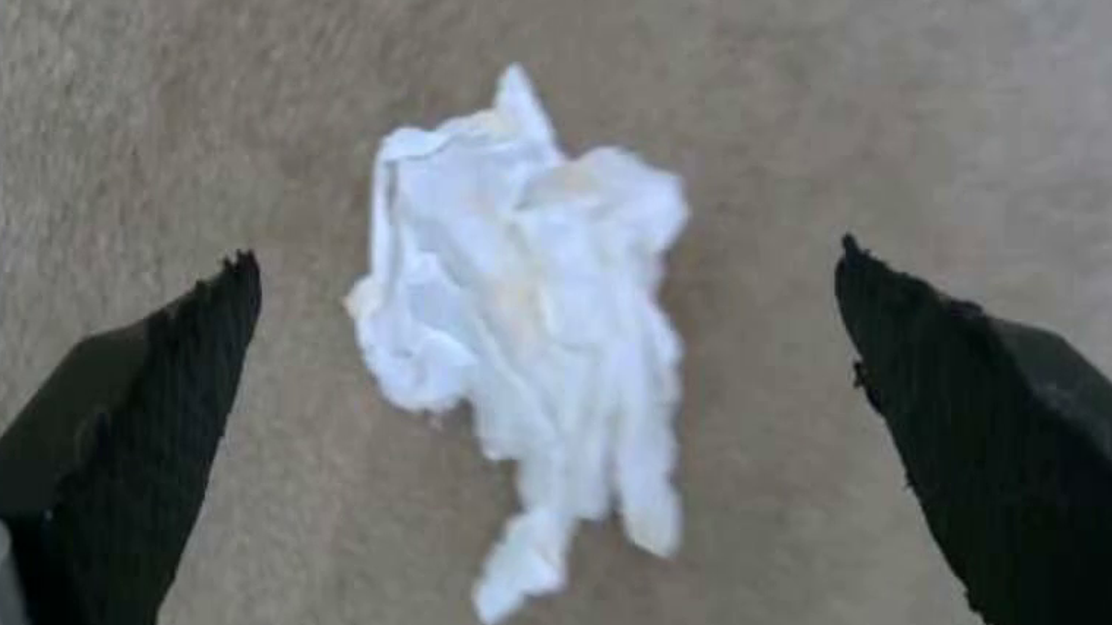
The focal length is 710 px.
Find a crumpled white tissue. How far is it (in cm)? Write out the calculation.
Pixel: (531, 322)
Opposite edges: (383, 392), (660, 283)
Size in the image = √((660 - 383)² + (392 - 283)²) = 298 px
Physical size ≈ 8.4 cm
Distance = focal length · physical size / size in the image = 710 · 8.4 / 298 = 20.0 cm
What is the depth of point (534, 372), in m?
0.200
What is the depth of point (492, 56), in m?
0.214
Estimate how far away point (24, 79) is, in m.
0.211
